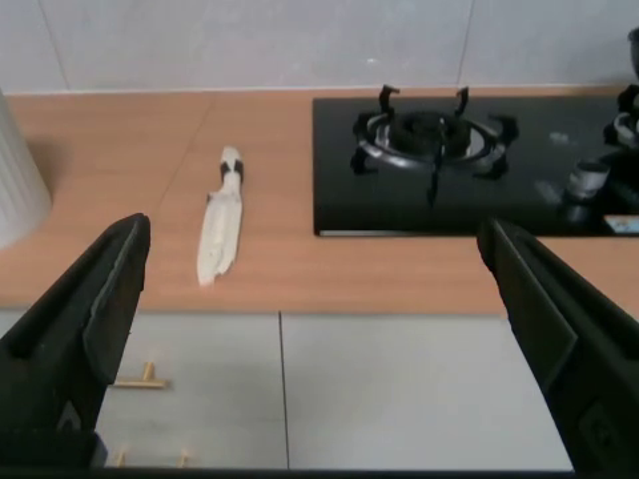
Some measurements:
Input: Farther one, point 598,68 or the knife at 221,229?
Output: Point 598,68.
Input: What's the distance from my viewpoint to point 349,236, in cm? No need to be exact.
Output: 47 cm.
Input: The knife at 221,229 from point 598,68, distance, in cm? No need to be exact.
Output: 89 cm.
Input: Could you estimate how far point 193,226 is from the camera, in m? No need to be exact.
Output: 0.47 m.
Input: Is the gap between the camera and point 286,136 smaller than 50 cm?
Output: No.
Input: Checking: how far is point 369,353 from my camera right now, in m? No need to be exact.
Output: 0.50 m.
